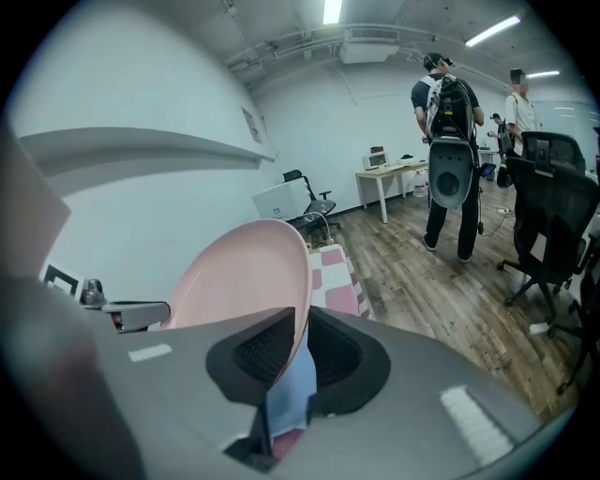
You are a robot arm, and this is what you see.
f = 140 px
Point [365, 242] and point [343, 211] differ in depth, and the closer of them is point [365, 242].
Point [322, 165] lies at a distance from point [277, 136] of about 0.98 m.
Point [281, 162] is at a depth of 2.44 m.
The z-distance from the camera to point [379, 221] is 2.00 m.
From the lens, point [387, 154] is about 2.03 m away.
